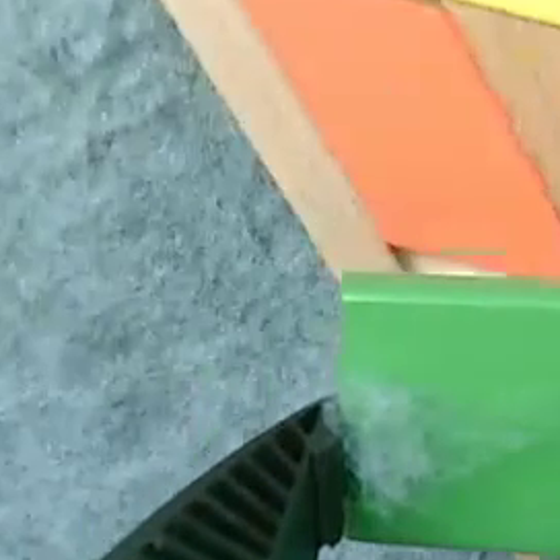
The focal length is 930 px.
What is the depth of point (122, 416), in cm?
16.9
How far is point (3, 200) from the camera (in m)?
0.159
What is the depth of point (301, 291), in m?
0.161
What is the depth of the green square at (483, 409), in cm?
12.1
